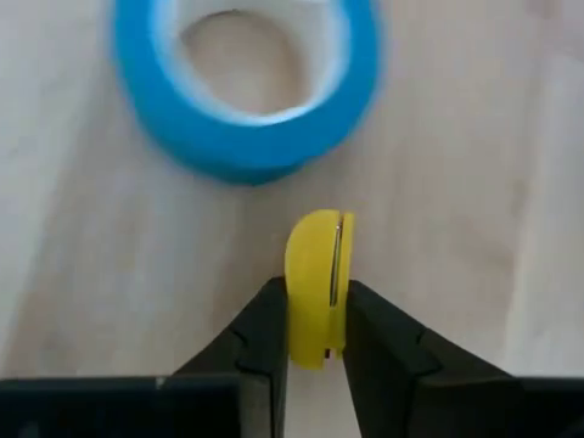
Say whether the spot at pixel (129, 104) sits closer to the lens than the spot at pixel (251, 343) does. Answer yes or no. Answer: No
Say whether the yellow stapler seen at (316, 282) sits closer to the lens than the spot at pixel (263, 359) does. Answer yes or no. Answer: No
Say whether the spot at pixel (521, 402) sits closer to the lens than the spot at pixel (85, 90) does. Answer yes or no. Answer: Yes
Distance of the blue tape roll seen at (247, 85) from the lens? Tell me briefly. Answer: Depth: 101 millimeters.
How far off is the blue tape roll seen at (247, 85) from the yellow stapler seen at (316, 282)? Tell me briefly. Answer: 53 millimeters
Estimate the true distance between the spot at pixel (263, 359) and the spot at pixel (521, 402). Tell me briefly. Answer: Straight line: 37 millimeters.
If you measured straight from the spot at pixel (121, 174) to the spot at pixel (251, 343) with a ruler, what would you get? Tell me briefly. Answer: About 53 millimeters, straight-line.
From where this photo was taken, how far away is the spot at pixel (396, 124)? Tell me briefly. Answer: The camera is 111 millimeters from the spot at pixel (396, 124).
